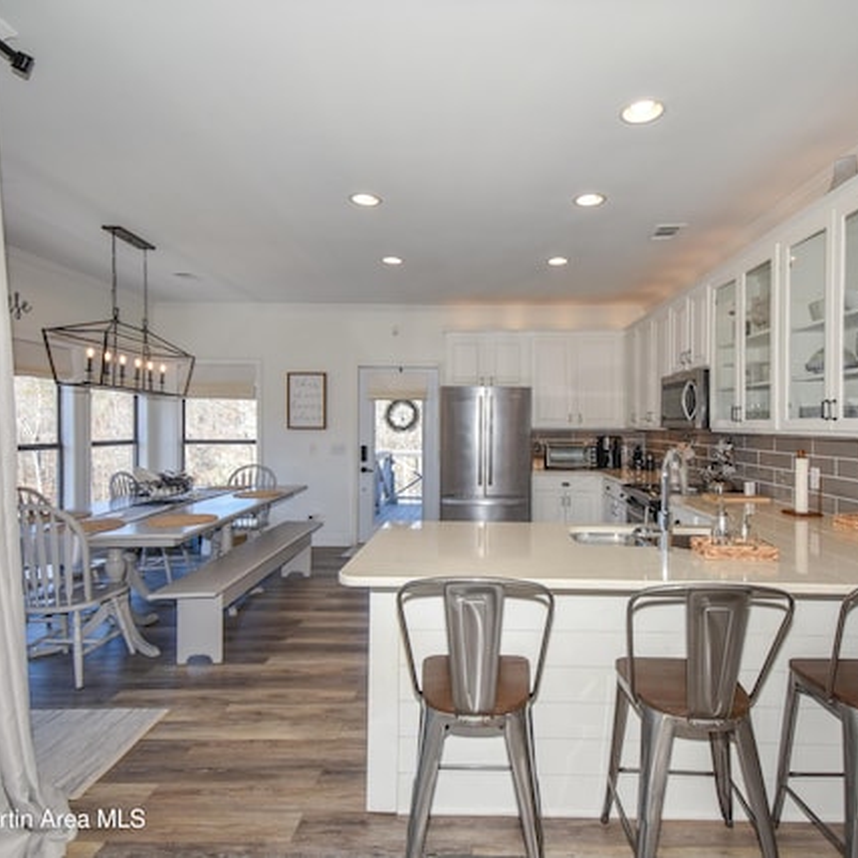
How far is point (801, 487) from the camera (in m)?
2.91
